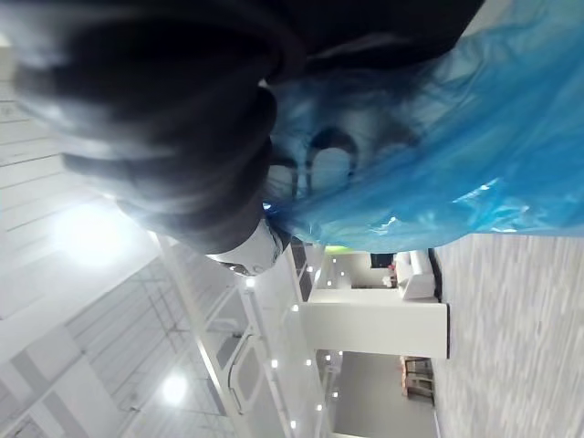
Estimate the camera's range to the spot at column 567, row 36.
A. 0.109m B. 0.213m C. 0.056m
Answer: A.
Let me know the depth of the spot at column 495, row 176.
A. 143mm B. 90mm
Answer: A.
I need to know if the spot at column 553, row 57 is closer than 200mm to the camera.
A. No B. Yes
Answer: B.
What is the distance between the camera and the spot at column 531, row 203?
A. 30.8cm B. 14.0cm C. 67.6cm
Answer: B.
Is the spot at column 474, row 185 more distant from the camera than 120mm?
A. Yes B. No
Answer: A.
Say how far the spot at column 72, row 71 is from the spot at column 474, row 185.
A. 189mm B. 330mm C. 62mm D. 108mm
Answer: A.
